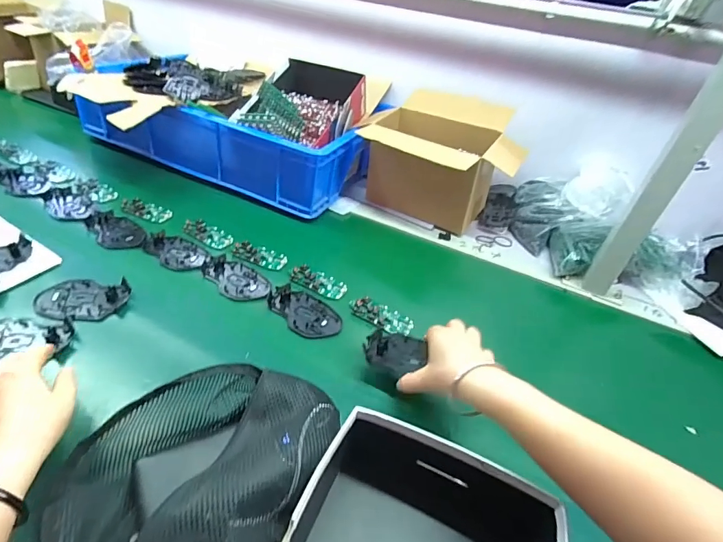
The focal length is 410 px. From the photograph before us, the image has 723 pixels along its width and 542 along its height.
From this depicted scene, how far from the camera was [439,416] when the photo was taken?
51.8 centimetres

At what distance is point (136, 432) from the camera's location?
380mm

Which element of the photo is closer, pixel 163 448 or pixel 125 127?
pixel 163 448

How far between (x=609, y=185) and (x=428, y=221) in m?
0.357

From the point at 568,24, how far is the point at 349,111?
1.494 ft

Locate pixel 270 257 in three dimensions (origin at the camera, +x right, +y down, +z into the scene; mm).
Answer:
(-154, -23, 687)

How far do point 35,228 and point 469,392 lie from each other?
0.702 m

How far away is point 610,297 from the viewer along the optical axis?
752mm

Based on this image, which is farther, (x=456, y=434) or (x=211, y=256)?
(x=211, y=256)

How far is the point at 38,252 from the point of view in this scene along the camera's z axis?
0.583 meters

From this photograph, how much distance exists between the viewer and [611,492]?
29.5cm

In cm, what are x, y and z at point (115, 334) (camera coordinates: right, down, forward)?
(-32.2, 8.3, 52.0)

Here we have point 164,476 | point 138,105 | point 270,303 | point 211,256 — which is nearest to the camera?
point 164,476

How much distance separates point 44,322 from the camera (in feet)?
1.649

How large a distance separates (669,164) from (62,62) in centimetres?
119.2

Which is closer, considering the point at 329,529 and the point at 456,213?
the point at 329,529

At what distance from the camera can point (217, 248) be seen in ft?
2.240

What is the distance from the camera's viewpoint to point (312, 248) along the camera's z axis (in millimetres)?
839

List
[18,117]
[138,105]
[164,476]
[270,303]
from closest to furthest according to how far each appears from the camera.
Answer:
1. [164,476]
2. [270,303]
3. [138,105]
4. [18,117]

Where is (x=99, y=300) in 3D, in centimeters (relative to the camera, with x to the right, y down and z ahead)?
(-35.9, 4.0, 54.3)

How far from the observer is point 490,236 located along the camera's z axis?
0.871m

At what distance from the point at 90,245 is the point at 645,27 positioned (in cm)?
98.9

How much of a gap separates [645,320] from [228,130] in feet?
2.690
